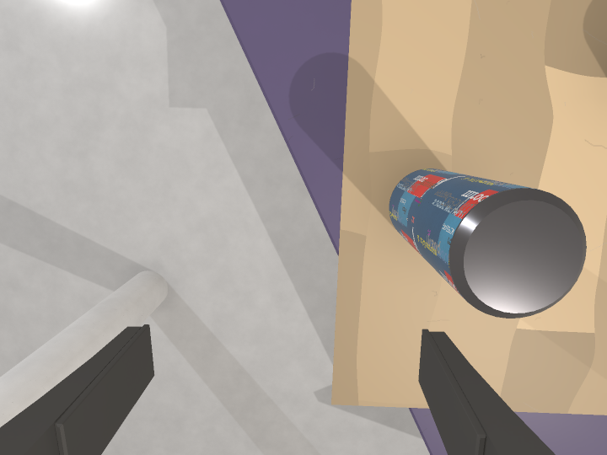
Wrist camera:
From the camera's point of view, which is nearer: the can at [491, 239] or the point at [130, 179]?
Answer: the can at [491, 239]
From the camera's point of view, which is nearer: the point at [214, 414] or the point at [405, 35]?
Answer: the point at [405, 35]
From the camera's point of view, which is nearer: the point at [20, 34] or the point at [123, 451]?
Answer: the point at [20, 34]
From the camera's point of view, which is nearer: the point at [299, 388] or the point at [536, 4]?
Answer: the point at [536, 4]
